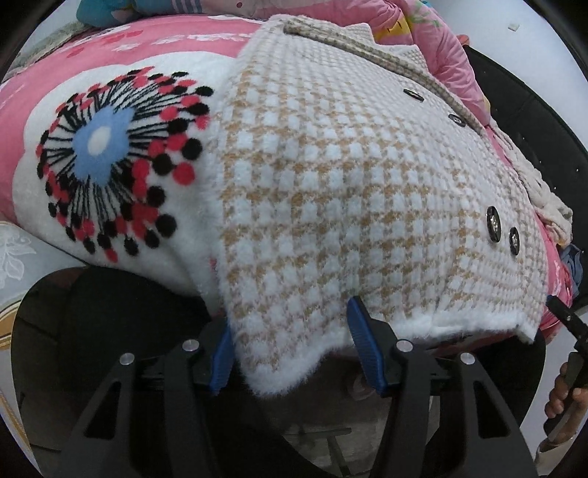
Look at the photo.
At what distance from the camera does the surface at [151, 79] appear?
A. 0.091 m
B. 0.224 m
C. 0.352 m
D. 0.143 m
A
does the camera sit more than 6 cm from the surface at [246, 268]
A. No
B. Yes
B
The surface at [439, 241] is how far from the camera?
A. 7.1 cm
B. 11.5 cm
B
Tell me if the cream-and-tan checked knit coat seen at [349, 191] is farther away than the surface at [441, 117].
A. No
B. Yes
A
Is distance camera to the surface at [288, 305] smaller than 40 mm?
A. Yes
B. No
B
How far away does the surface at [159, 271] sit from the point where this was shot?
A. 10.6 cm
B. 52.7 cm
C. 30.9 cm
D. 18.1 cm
A
